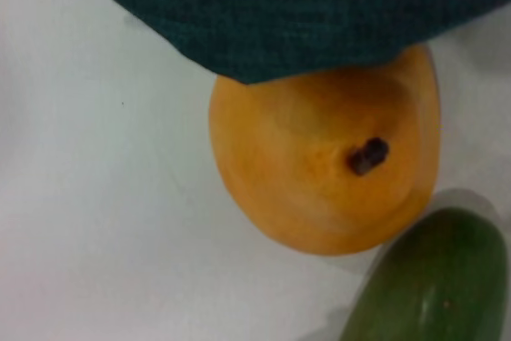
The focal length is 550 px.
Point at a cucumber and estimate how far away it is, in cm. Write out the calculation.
Pixel: (436, 288)
Opposite edges: (373, 274), (507, 274)
Size in the image = 507 − 373 = 134 px
Physical size ≈ 4.2 cm
Depth = focal length × physical size / size in the image = 550 × 4.2 / 134 = 17.2 cm
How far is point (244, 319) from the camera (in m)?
0.21
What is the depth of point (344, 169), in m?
0.13
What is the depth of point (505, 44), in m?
0.20
